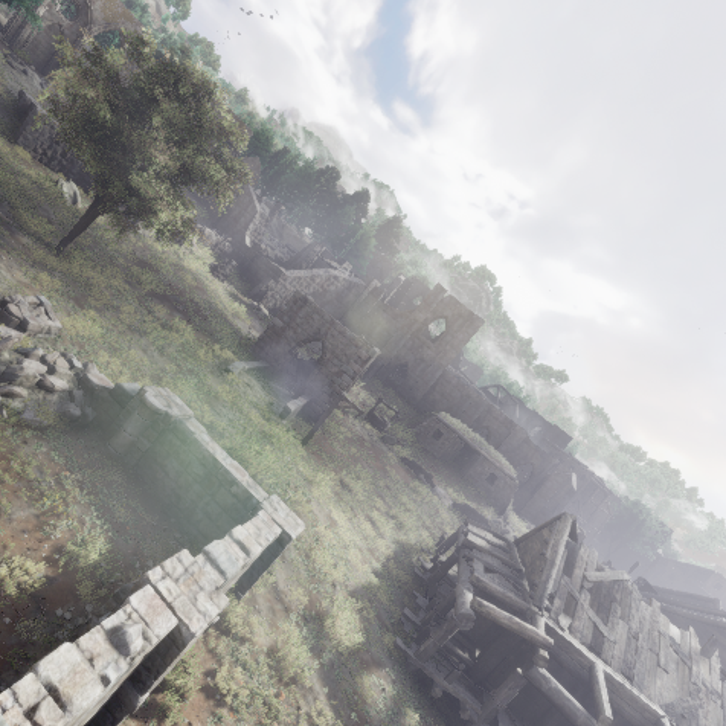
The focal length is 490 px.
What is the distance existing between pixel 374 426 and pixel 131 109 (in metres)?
25.9

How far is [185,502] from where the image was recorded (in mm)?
13452

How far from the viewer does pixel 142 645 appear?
22.7ft

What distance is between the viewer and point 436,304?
160 feet

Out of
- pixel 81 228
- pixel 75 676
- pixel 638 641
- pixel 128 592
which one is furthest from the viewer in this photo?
pixel 81 228

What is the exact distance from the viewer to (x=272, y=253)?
61.4 meters

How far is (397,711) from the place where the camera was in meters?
13.7

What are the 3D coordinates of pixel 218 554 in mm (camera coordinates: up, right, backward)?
(-3812, -2904, -9724)

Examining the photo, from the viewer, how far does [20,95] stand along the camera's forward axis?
105ft

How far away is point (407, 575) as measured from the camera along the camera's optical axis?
22.0 meters

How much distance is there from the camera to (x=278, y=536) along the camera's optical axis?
1262 cm

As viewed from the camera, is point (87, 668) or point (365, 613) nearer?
point (87, 668)

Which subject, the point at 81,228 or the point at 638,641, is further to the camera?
the point at 81,228

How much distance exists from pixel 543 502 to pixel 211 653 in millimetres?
42726

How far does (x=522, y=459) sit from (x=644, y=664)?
3068cm

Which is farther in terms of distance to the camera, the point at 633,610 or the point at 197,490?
the point at 633,610

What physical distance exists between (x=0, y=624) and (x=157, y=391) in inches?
275

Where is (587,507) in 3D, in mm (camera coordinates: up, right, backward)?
(-20527, 32038, -72347)

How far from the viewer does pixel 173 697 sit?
9.52 metres

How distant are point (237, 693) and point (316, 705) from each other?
2.41 m

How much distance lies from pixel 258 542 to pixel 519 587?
11871 mm

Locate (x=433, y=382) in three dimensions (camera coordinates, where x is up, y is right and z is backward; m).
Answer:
(-1.79, 6.85, -48.49)

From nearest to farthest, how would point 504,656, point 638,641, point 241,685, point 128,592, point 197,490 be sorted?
1. point 128,592
2. point 241,685
3. point 197,490
4. point 504,656
5. point 638,641
